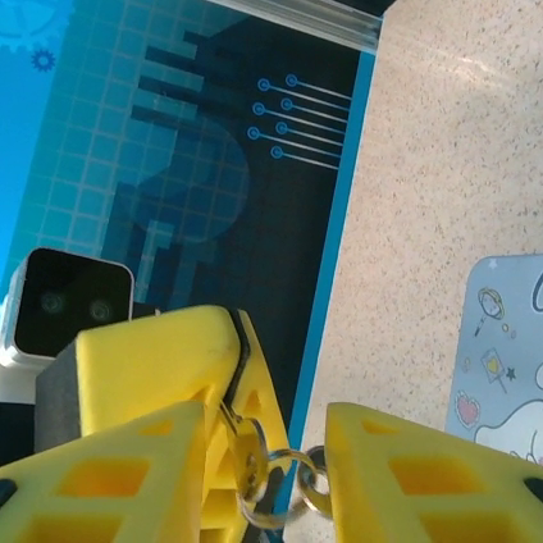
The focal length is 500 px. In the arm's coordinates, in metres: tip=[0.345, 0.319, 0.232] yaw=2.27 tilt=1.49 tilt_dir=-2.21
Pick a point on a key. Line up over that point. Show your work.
Key: at (247, 451)
Spot straight below the gripper: right of the image
Gap right in the image ≈ -0.023 m
Gap up in the image ≈ 0.007 m
Image right, in the arm's axes = (cos(yaw), sin(yaw)) = (cos(2.27), sin(2.27)) = (-0.644, 0.765)
Image up, in the arm's axes = (-sin(yaw), cos(yaw)) = (-0.765, -0.644)
Move = gap right × image right + gap up × image up = -0.023 × (-0.644, 0.765) + 0.007 × (-0.765, -0.644) = (0.009, -0.022) m
New position = tip + move = (0.345, 0.319) + (0.009, -0.022) = (0.354, 0.297) m
Length of the move = √(0.009² + (-0.022)²) = 0.024 m
Lined up before the move (within 0.02 m)? 0.024 ≥ 0.02, so no
